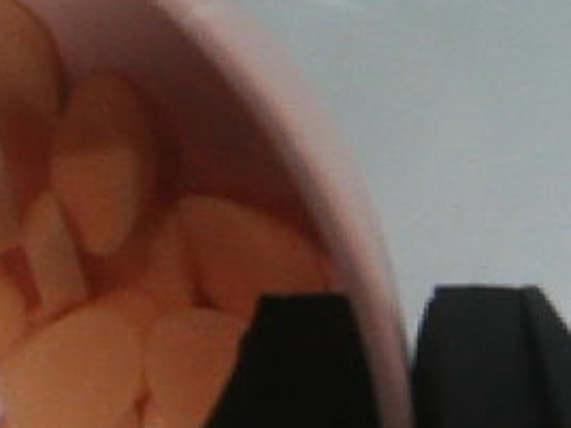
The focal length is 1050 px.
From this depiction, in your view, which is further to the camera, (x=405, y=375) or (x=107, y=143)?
(x=107, y=143)

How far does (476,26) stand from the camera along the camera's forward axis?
24.2 cm

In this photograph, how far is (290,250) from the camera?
0.142 m

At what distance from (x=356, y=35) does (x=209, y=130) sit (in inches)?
4.51

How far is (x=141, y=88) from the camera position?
0.142 meters

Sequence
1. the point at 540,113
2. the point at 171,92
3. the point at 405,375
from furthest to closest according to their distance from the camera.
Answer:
the point at 540,113 → the point at 171,92 → the point at 405,375

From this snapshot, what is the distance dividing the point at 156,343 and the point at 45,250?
0.072 ft

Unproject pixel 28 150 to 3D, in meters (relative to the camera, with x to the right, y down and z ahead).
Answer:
(-0.037, -0.009, 0.155)

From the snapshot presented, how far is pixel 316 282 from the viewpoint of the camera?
0.142 meters

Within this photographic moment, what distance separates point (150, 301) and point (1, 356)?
0.028m

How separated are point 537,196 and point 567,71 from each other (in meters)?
0.030

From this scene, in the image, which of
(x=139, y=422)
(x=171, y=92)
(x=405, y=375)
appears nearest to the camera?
(x=405, y=375)

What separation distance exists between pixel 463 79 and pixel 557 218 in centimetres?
3.9

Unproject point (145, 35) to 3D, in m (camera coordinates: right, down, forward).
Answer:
(-0.018, -0.023, 0.136)

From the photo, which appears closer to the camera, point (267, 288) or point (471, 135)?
point (267, 288)

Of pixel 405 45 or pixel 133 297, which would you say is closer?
pixel 133 297

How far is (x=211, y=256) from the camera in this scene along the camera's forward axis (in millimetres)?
149

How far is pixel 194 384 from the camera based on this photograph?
151 millimetres

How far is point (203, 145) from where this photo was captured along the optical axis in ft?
0.471

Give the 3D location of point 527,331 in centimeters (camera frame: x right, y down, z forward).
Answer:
(2.5, 1.2, 10.7)

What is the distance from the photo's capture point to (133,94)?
0.143 metres

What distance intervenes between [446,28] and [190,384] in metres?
0.125

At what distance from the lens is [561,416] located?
0.088 metres
